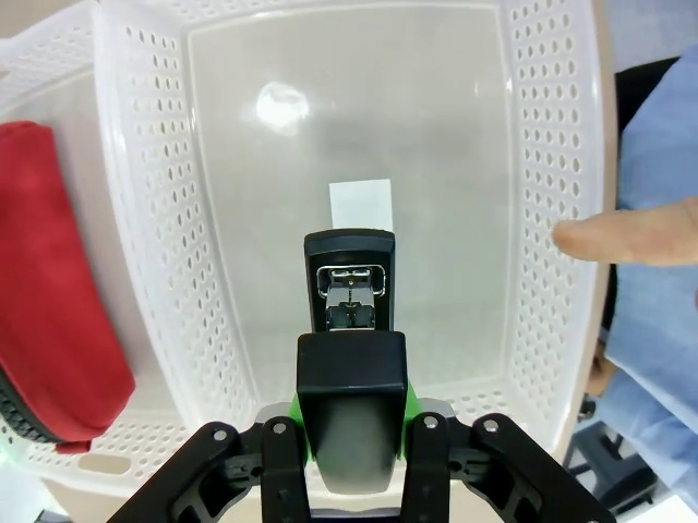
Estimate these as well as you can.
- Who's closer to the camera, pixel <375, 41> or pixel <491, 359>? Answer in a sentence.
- Of the two, pixel <375, 41> and pixel <491, 359>, the one nearest the camera is pixel <375, 41>.
